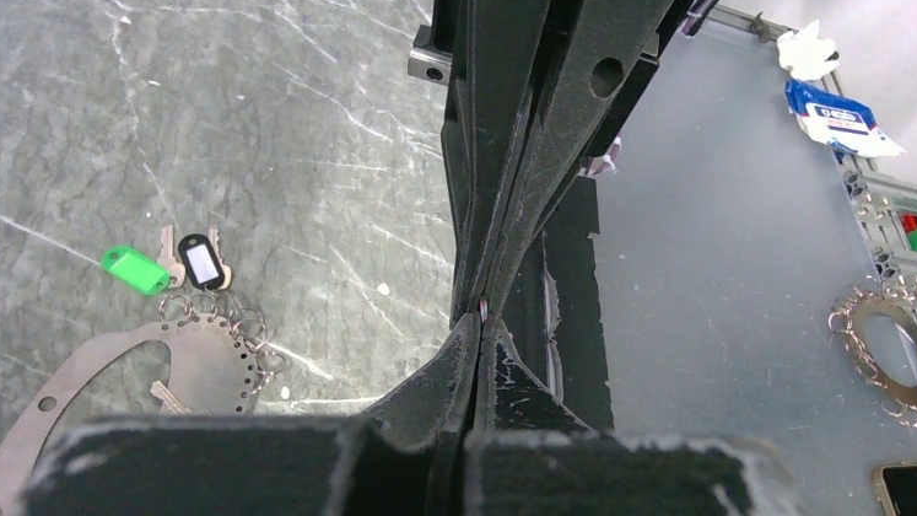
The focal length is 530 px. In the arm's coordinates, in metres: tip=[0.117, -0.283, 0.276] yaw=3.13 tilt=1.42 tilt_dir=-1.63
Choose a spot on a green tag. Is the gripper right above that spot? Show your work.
Green tag: at (145, 275)
Spot straight below the gripper: (386, 468)
Offset right in the image ≈ -0.184 m
Offset up in the image ≈ 0.116 m
Image right, in the arm's axes = (cos(yaw), sin(yaw)) = (cos(3.13), sin(3.13)) = (-1.000, 0.012)
Image up, in the arm's axes = (-sin(yaw), cos(yaw)) = (-0.012, -1.000)
Move = offset right × image right + offset up × image up = -0.184 × (-1.000, 0.012) + 0.116 × (-0.012, -1.000) = (0.183, -0.118) m
Goal = tip + move = (0.117, -0.283) + (0.183, -0.118) = (0.300, -0.401) m
Length of the move = √(0.183² + (-0.118)²) = 0.218 m
Lined up (within 0.02 m)? 0.218 ≥ 0.02, so no
